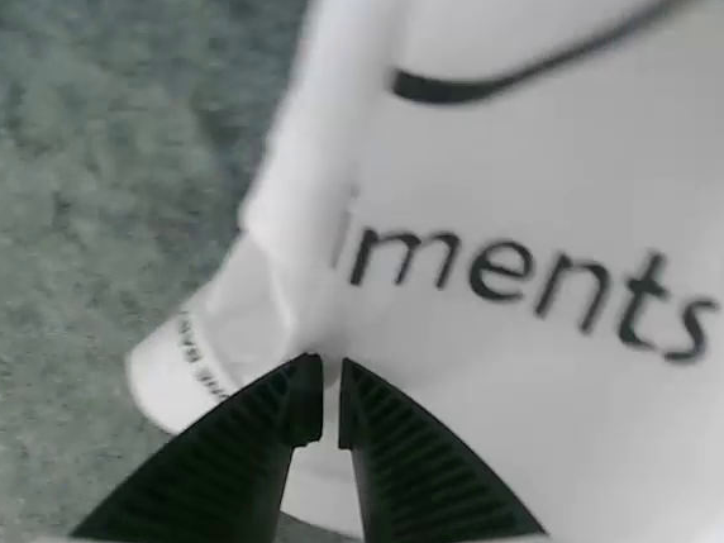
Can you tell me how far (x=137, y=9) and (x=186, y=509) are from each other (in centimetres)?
11.3

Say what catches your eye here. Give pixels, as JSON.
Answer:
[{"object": "white printed shirt", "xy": [552, 166]}]

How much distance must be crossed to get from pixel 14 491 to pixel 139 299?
0.416 feet

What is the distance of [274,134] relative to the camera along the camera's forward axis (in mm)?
146

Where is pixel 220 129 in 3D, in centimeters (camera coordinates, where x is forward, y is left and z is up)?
(14.9, 3.7, 3.7)

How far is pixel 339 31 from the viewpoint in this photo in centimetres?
13.2

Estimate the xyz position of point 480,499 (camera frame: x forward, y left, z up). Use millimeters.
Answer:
(89, -18, -36)

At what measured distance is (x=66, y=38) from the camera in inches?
5.53

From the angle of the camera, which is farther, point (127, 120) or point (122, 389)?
point (122, 389)

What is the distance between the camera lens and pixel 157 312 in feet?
0.597

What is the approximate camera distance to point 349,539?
0.237 metres

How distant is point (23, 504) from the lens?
242 mm

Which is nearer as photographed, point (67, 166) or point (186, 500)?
point (186, 500)

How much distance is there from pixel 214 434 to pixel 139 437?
0.426 ft

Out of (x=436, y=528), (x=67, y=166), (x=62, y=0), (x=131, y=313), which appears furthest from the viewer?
(x=131, y=313)

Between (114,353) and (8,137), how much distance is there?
75 millimetres

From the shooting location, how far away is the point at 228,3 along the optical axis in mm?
134

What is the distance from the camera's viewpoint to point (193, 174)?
156 mm
